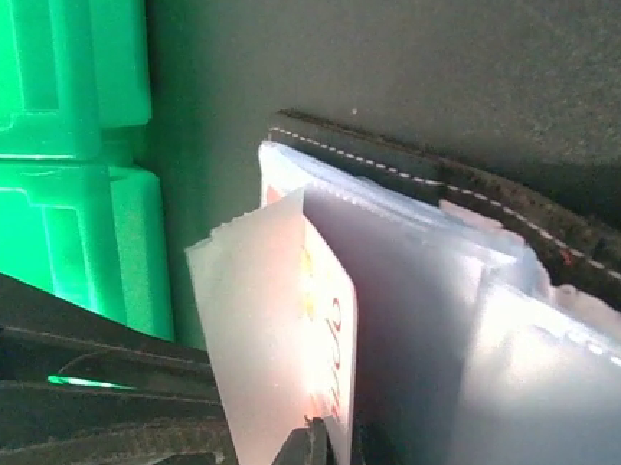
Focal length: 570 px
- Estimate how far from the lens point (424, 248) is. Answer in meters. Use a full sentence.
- Point (424, 248) has a depth from the camera of 0.084 meters.
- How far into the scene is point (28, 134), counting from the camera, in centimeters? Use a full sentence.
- Point (28, 134) is at a depth of 19.0 centimeters.
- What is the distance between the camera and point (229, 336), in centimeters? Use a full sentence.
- The z-distance from the camera to point (229, 336) is 12.1 centimeters.
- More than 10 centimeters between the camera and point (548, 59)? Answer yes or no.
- No.
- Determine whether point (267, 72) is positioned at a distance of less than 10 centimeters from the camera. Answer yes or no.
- No.
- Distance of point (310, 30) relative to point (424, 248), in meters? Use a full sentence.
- The real-world distance between point (424, 248) and point (310, 30) is approximately 0.051 meters.
